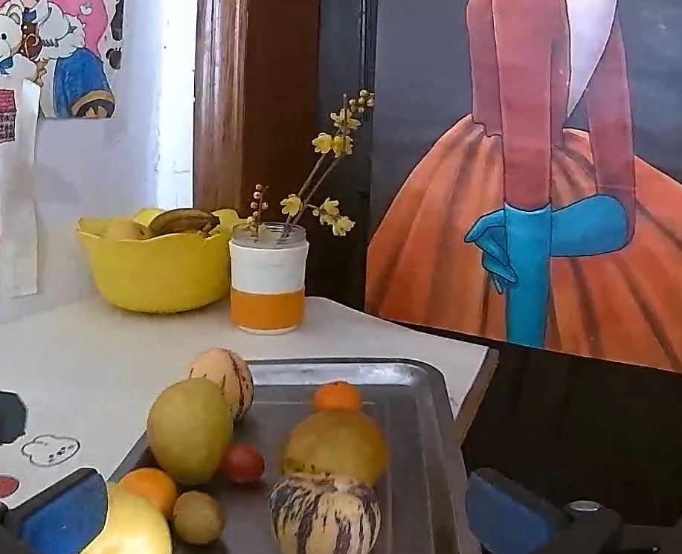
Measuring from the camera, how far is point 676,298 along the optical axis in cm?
73.7

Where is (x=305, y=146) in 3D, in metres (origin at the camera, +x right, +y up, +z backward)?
(-0.053, 0.205, -0.860)

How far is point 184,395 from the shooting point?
1.028 feet

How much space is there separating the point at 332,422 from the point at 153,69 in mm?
613

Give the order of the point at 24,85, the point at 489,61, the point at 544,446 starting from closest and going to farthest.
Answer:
1. the point at 24,85
2. the point at 489,61
3. the point at 544,446

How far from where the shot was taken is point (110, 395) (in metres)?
0.407

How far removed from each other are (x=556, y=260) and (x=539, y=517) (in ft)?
2.507

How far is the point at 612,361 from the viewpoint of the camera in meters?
0.792

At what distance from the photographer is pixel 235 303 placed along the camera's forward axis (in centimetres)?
57.3

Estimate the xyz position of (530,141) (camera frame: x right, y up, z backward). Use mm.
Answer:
(280, 202, -772)

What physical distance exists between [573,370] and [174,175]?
0.666 metres

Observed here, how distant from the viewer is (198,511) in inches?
9.82

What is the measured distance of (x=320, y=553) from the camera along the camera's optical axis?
217 mm

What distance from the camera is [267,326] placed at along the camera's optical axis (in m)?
0.566

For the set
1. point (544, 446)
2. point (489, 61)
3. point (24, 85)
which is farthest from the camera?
point (544, 446)

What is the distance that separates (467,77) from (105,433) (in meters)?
0.692

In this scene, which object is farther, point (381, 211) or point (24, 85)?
point (381, 211)

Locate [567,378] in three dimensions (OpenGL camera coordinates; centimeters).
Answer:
(36.1, -15.1, -82.1)

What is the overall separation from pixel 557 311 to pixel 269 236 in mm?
485

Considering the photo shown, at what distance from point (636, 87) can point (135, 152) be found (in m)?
0.716

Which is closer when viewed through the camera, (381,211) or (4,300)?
(4,300)

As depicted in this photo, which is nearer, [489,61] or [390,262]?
[489,61]

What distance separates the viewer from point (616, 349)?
785mm
